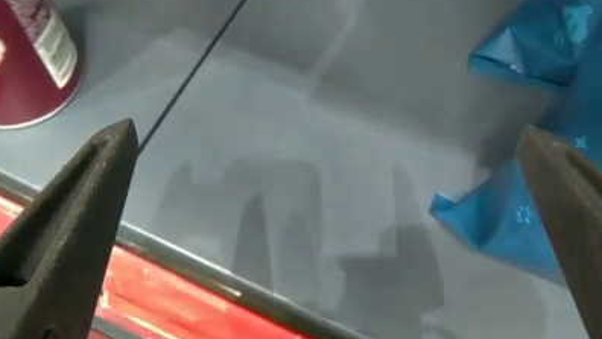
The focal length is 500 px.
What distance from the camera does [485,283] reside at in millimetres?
233

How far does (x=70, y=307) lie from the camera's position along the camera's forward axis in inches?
3.37

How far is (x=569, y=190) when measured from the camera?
10.0cm

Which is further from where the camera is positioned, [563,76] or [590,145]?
[563,76]

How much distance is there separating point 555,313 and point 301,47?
0.193m

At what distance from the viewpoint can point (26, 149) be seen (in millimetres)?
249

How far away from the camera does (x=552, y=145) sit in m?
0.111

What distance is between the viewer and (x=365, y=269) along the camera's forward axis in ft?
0.762

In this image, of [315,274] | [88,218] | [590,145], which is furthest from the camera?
[315,274]

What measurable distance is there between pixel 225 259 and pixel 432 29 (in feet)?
0.635

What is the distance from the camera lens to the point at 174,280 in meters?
0.226

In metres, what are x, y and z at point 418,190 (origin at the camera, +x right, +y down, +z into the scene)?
(0.059, 0.011, 0.255)

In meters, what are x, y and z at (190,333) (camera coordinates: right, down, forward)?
(-0.054, 0.079, 0.242)

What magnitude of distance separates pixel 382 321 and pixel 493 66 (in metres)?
0.166

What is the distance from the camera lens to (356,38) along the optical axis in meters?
0.304

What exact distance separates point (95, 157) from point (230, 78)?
0.605 ft

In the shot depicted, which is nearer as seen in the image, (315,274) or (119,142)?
(119,142)

